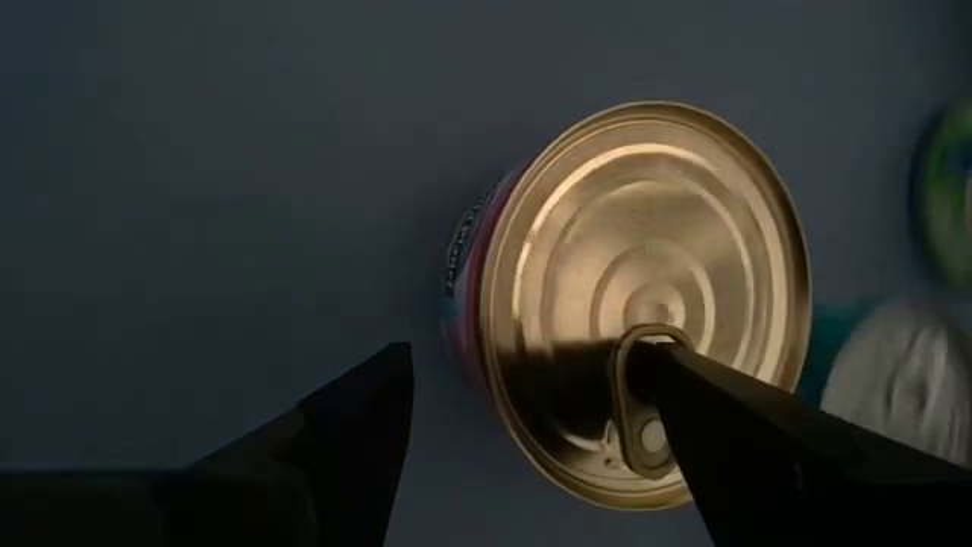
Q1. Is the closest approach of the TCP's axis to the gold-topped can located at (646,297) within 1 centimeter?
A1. No

